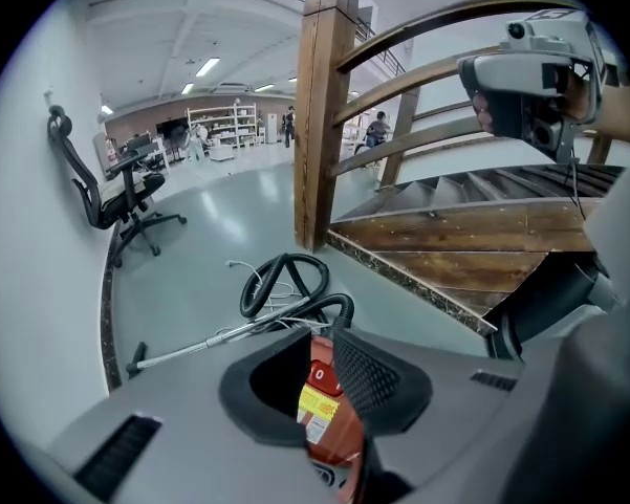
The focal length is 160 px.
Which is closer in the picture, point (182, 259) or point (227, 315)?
point (227, 315)

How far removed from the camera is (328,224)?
94.2 centimetres

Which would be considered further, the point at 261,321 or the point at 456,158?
the point at 456,158

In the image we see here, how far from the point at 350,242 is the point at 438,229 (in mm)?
476

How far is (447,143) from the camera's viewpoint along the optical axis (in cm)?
111.8

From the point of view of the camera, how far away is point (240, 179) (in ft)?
6.707

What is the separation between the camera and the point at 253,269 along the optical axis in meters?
0.831

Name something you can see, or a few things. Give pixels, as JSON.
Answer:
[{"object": "office chair", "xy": [116, 197]}, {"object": "round red button", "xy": [318, 374]}]

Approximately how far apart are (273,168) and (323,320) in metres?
2.809

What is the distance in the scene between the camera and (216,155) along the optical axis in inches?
160.27

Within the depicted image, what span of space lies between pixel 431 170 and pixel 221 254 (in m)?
2.103

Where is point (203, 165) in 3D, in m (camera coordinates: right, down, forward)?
(-3.341, -2.603, 3.851)

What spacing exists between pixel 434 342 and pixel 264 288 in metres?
0.774

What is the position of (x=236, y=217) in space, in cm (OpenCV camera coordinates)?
(-66.1, -29.1, 124.1)

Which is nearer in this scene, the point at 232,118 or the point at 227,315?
the point at 227,315

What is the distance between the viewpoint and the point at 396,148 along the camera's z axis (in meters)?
0.435

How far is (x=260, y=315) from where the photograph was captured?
64.0 centimetres

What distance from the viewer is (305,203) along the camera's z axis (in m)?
0.780
